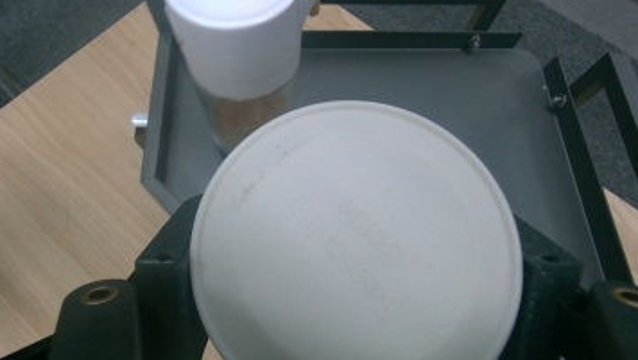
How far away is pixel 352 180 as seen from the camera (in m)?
0.081

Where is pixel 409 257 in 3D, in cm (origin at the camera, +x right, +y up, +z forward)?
(1.8, -1.5, 7.6)

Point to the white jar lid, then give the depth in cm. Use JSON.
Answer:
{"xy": [357, 264], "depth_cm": 7.6}

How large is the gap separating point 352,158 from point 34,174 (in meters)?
0.498

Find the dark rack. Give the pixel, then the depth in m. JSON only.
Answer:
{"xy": [461, 92], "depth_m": 0.383}

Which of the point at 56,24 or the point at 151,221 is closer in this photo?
the point at 151,221

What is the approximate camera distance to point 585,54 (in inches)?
55.78

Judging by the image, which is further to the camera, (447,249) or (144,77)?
(144,77)

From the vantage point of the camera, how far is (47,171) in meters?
0.447

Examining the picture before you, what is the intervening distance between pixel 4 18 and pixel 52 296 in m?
1.530

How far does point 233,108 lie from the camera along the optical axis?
223 mm

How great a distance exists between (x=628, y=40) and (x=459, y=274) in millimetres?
1813

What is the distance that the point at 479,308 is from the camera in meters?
0.073

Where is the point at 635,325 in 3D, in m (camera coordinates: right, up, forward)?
(0.048, -0.022, 0.060)

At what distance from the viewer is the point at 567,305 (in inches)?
2.91

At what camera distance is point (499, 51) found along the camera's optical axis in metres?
0.399

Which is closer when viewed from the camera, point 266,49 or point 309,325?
point 309,325

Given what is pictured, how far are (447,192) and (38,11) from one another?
6.030 ft

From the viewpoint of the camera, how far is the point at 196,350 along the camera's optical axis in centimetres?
7.7
